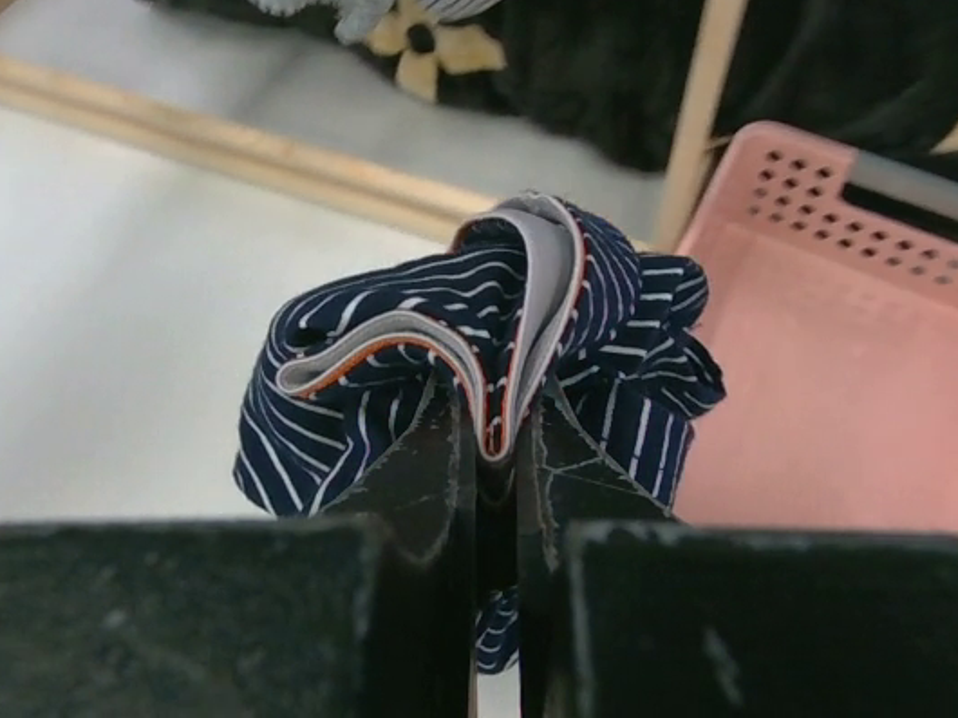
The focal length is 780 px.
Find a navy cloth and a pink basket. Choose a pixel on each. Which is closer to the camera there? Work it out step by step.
Navy cloth: at (541, 302), depth ≈ 13.2 cm
Pink basket: at (913, 348), depth ≈ 46.4 cm
Depths: 13.2 < 46.4
Closer: navy cloth
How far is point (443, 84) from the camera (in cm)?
55.4
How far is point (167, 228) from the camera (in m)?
0.523
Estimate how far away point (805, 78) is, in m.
0.438
